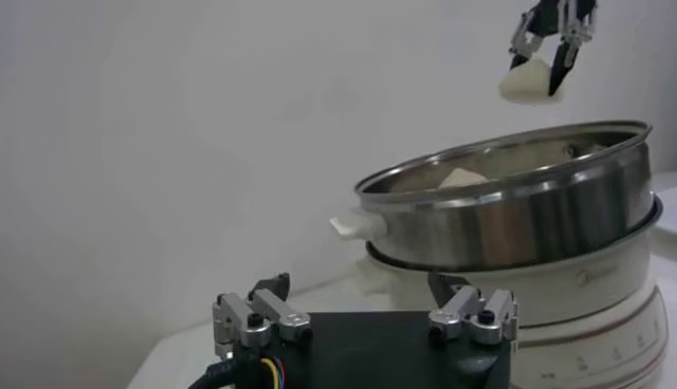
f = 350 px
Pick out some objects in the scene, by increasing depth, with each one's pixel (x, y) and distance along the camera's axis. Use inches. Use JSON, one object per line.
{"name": "stainless steel steamer pot", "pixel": [546, 195], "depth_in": 10.1}
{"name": "white electric cooker", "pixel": [597, 319], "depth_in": 11.0}

